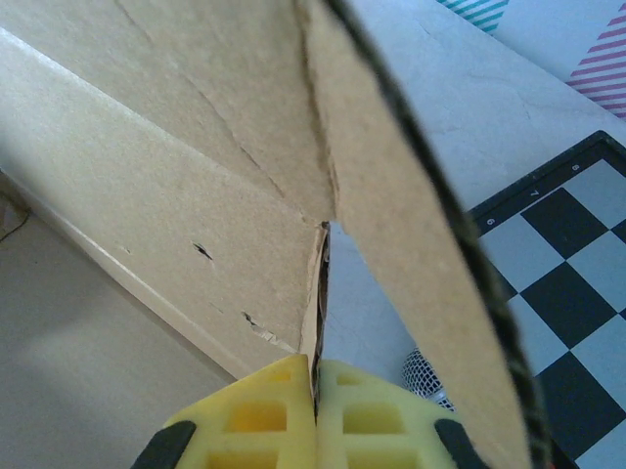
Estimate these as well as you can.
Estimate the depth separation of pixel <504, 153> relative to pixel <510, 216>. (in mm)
roughly 70 mm
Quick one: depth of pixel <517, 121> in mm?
roughly 337 mm
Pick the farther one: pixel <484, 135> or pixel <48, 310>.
pixel <484, 135>
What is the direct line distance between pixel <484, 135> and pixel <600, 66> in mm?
roughly 115 mm
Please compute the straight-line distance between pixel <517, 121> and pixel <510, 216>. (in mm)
roughly 132 mm
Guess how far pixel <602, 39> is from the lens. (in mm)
roughly 317 mm
